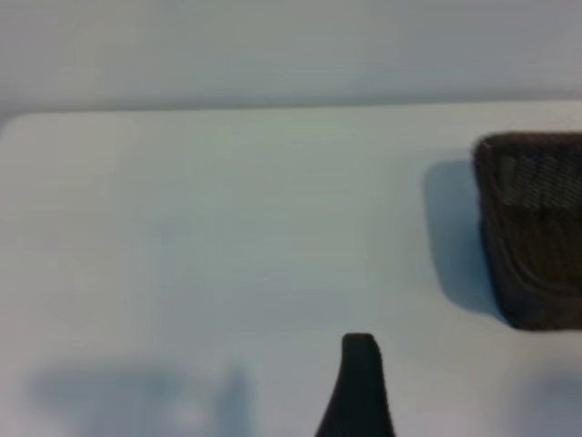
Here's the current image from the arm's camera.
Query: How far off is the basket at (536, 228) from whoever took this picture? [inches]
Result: 19.9
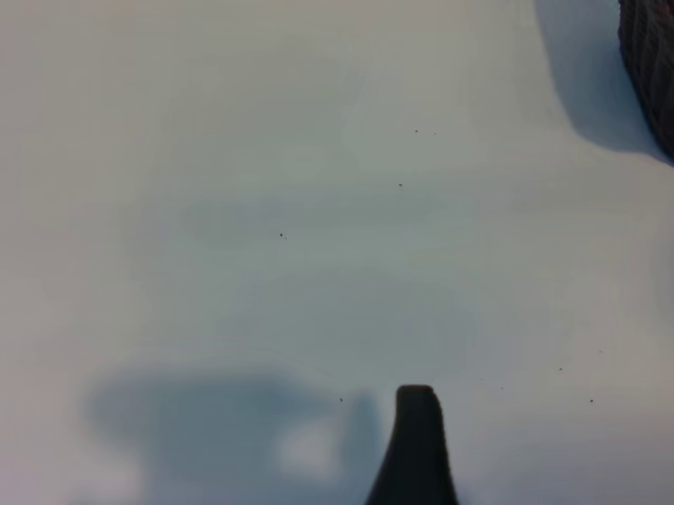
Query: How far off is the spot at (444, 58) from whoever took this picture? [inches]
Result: 15.8
